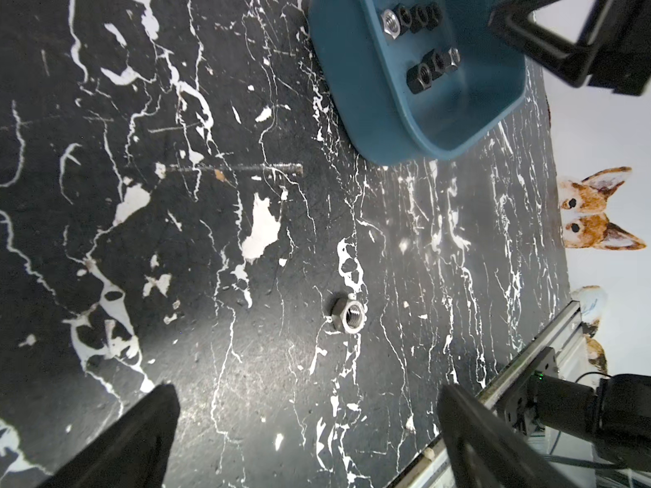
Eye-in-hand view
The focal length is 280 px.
How far should the fingers shift up or down, in the wrist frame, to be in line with the black nut at column 420, row 76?
1) up: 10.1 cm
2) down: 10.1 cm
Answer: 1
How far laterally do the gripper fingers have to travel to be aligned with the black nut at column 420, row 76?
1) right: 10.9 cm
2) left: 10.9 cm
Answer: 1
Suppose you drive the end effector forward by 14 cm. Would you still come up short of the silver nut at column 389, row 17?
1) No
2) Yes
Answer: 2
left/right + up/down from the tool axis to the silver nut at column 389, row 17
1) left: 7.2 cm, then up: 14.5 cm
2) left: 7.2 cm, then down: 14.5 cm
3) right: 7.2 cm, then up: 14.5 cm
4) right: 7.2 cm, then down: 14.5 cm
Answer: 3
